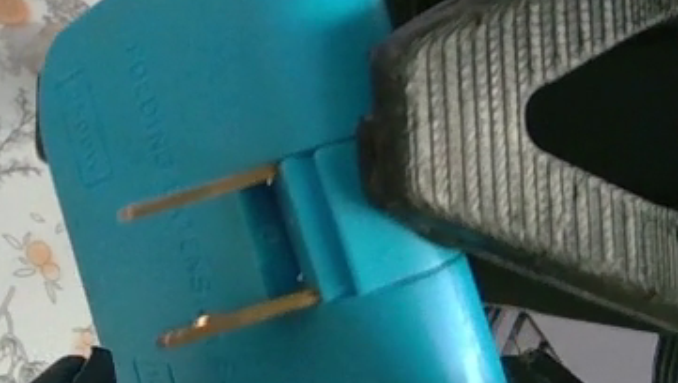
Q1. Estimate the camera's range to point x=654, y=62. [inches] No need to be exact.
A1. 4 in.

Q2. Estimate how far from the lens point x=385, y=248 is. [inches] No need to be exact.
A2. 3 in.

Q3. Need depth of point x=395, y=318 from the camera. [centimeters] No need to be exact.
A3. 8 cm.

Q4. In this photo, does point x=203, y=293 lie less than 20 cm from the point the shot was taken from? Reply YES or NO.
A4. YES.

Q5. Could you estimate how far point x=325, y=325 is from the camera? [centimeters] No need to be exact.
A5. 8 cm.

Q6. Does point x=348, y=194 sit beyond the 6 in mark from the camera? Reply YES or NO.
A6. NO.

